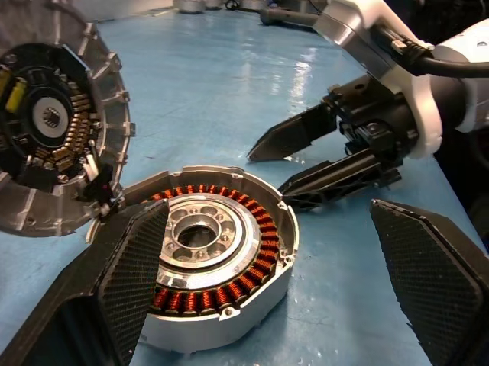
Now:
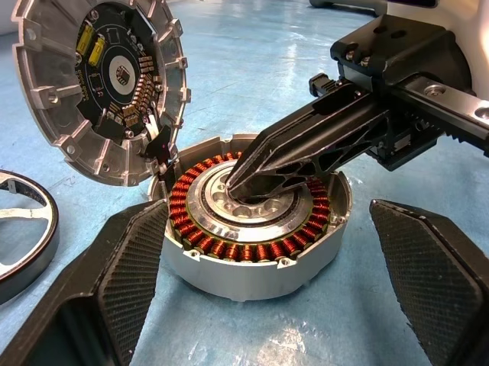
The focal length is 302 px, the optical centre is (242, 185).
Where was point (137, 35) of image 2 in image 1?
[67, 74]
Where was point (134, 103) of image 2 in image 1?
[67, 145]
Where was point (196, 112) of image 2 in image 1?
[144, 139]
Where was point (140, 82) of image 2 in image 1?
[73, 122]
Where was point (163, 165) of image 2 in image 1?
[106, 205]
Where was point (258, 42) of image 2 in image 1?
[210, 61]
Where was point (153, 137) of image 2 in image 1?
[92, 178]
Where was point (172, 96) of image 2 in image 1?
[113, 132]
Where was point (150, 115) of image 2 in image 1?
[88, 155]
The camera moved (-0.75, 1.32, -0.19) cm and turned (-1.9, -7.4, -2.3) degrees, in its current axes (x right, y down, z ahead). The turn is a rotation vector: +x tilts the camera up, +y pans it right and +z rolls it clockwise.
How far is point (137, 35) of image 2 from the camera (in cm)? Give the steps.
Same point in image 1: (67, 74)
Lens distortion: small
Corrected for the turn = (67, 74) rotated by (1.9, 7.4, 2.3) degrees = (118, 64)
Parallax in y = 64 - 35 = 29 px
Pixels from centre = 64 - 185 = -121 px
Depth = (focal length · move down - pixels from centre · move ahead) / parallax = (302 · 1.32 - (-121) · (-0.19)) / 29 = (398.64 - 22.99) / 29 = 375.65 / 29 = 13.0 cm
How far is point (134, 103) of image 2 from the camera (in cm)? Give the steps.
Same point in image 1: (67, 145)
Lens distortion: small
Corrected for the turn = (67, 145) rotated by (1.9, 7.4, 2.3) degrees = (117, 132)
Parallax in y = 132 - 103 = 29 px
Pixels from centre = 132 - 185 = -53 px
Depth = (focal length · move down - pixels from centre · move ahead) / parallax = (302 · 1.32 - (-53) · (-0.19)) / 29 = (398.64 - 10.07) / 29 = 388.57 / 29 = 13.4 cm
